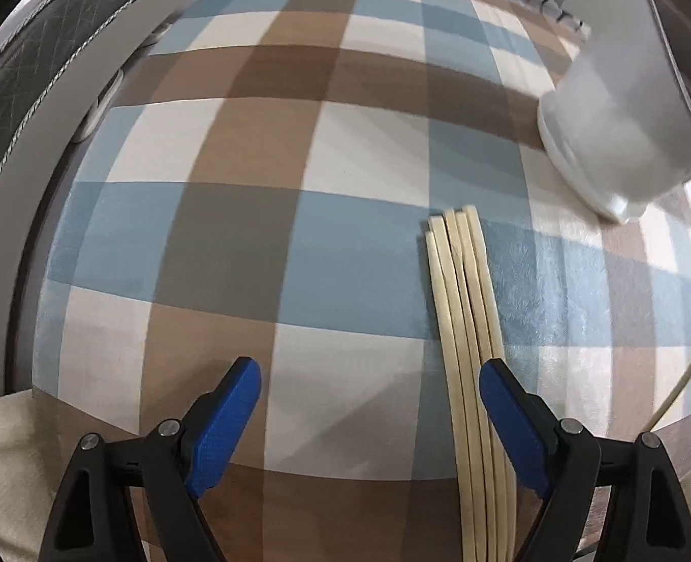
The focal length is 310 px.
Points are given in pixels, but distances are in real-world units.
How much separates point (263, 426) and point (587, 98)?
0.227 m

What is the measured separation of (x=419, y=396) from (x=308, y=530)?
0.256 ft

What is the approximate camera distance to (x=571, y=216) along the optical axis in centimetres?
15.2

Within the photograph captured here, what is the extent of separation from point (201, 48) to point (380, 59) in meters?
0.137

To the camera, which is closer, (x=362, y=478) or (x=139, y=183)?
(x=362, y=478)

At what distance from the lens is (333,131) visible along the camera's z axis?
0.501 ft

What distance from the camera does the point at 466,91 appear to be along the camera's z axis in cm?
17.2

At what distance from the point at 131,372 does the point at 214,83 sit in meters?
0.174

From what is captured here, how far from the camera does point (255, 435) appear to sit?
0.113m

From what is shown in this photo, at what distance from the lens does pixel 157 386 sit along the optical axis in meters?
0.115

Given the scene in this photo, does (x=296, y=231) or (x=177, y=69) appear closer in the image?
(x=296, y=231)

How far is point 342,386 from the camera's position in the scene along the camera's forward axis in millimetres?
121

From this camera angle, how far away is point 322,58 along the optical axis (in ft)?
0.559

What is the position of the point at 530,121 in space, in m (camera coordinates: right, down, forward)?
(0.127, -0.112, 0.171)

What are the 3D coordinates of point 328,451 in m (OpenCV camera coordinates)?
(-0.008, 0.069, 0.114)

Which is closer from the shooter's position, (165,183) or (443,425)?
(443,425)

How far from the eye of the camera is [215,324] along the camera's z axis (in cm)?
12.4
